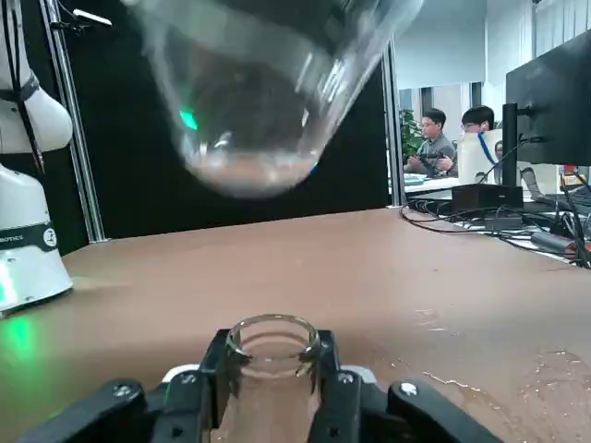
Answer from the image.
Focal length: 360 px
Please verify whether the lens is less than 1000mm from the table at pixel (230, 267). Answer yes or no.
Yes.
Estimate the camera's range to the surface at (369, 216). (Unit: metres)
1.287m.
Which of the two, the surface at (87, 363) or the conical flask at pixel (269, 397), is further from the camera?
The surface at (87, 363).
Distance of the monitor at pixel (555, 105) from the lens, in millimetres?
978mm.
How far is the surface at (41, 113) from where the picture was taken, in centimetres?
64.6cm.
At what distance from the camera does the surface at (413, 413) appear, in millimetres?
92mm.
